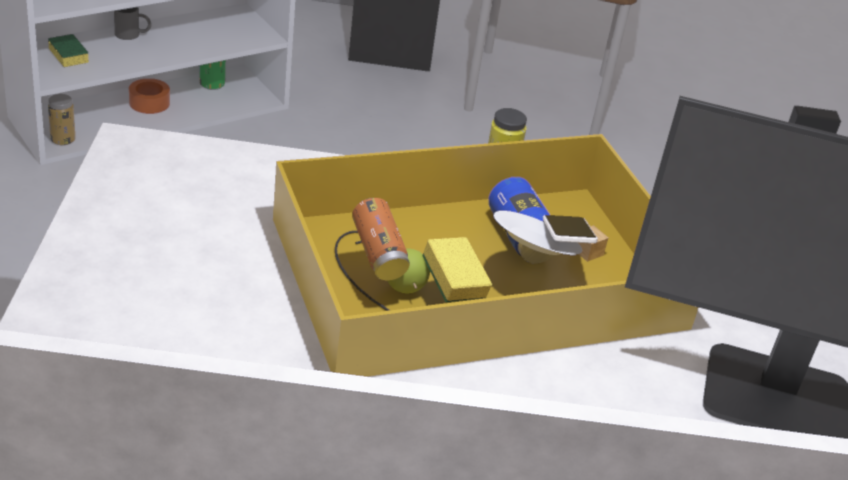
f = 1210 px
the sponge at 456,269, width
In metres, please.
0.08 metres
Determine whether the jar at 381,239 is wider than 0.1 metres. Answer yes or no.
no
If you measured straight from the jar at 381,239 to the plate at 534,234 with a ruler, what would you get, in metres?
0.27 metres
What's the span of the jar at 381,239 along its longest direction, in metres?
0.14 metres
